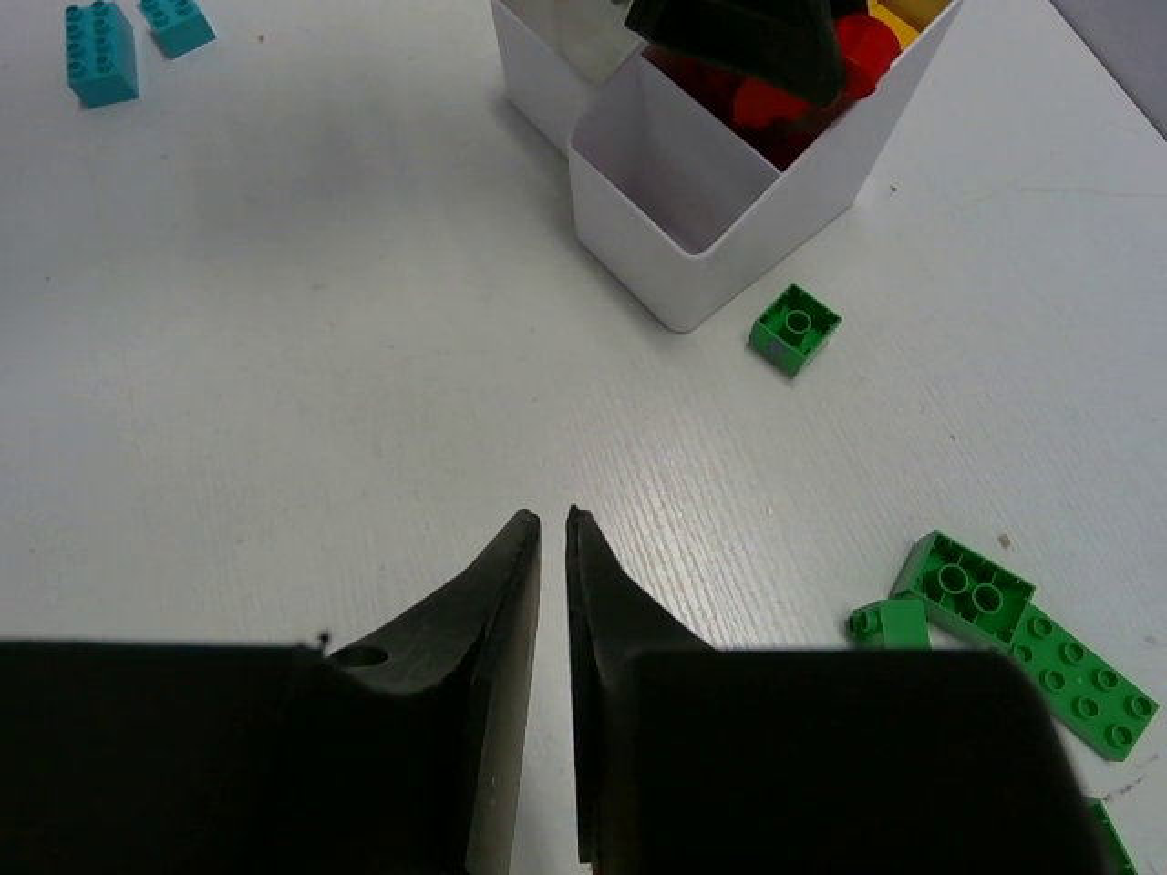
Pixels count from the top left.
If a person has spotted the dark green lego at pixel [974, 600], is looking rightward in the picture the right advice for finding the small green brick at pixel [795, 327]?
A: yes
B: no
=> B
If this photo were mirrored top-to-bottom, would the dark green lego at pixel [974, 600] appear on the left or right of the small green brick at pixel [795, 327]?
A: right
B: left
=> A
